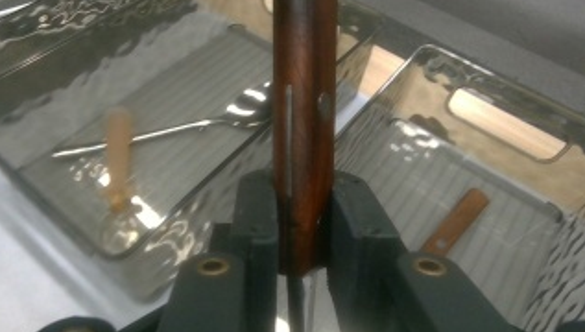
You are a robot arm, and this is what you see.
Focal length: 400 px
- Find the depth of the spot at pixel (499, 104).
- 11.6 inches
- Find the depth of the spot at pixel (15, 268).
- 9.5 inches
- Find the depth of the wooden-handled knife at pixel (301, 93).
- 3.4 inches
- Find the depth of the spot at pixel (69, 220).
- 9.5 inches
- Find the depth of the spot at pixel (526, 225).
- 12.1 inches
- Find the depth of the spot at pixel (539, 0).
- 72.8 inches
